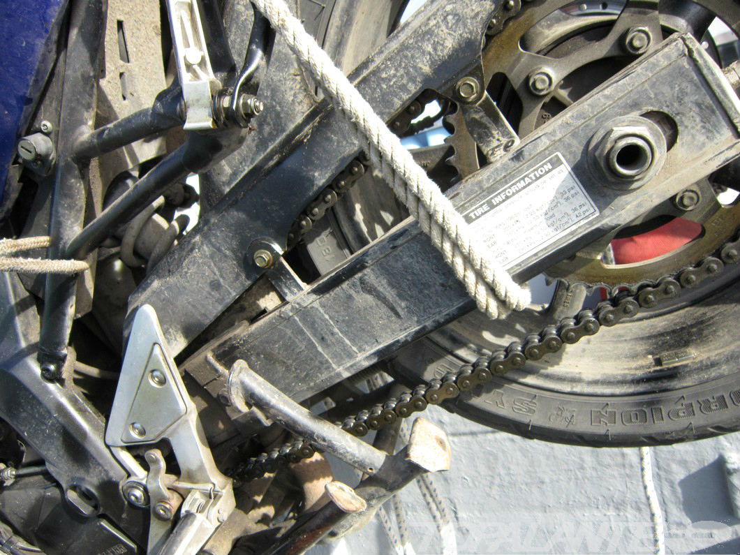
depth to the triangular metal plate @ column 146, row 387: 75.7 centimetres
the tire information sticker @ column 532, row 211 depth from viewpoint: 70.0 centimetres
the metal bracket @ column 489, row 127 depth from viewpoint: 73.1 centimetres
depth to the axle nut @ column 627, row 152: 68.2 centimetres
